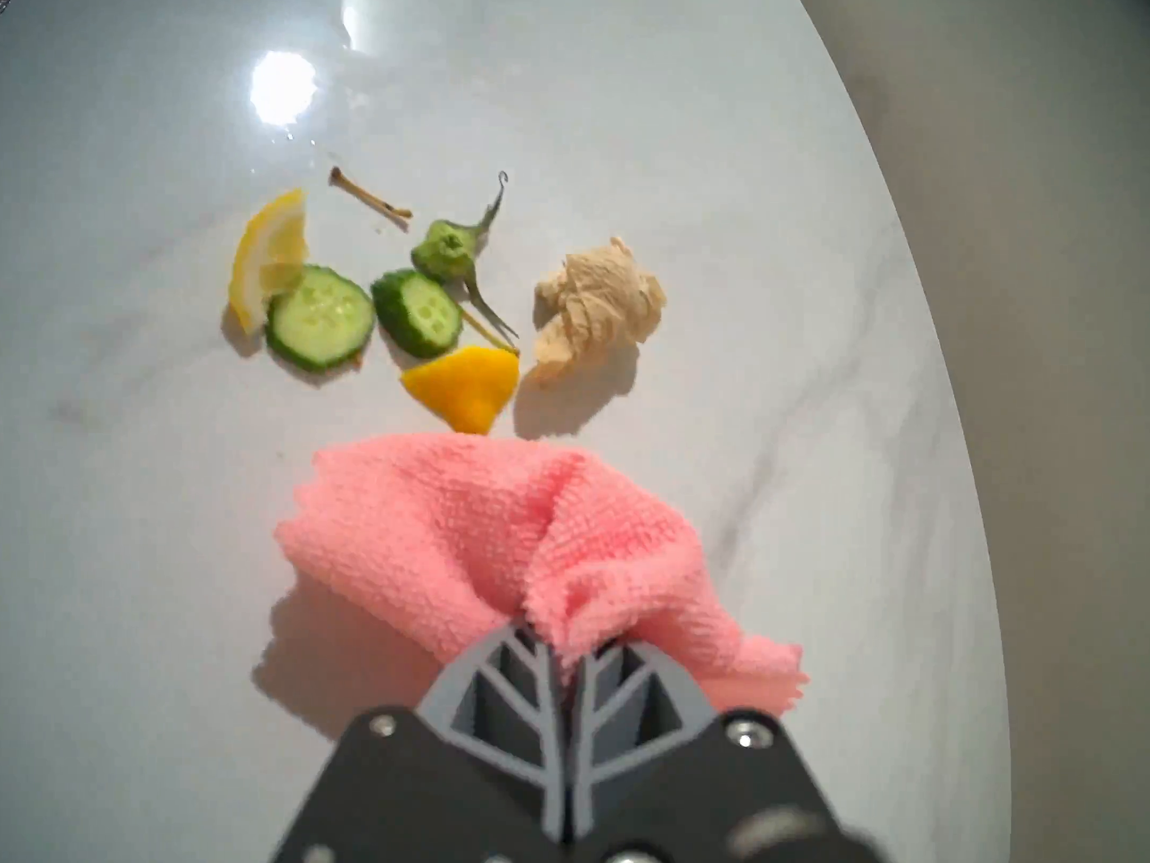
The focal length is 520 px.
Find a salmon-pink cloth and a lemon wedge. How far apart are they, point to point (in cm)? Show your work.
Salmon-pink cloth: pixel (491, 531), depth ≈ 11.6 cm
Lemon wedge: pixel (268, 254), depth ≈ 12.0 cm
Difference in the image plane ≈ 8.9 cm
Depth difference = 12.0 - 11.6 = 0.4 cm
Distance = √(difference in the image plane² + depth difference²) = √(8.9² + 0.4²) = 8.9 cm
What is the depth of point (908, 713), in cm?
33.6
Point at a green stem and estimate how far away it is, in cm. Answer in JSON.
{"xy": [450, 251], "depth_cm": 16.1}
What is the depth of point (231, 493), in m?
0.117
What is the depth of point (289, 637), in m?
0.119
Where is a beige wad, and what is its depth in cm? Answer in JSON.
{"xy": [599, 302], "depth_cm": 17.3}
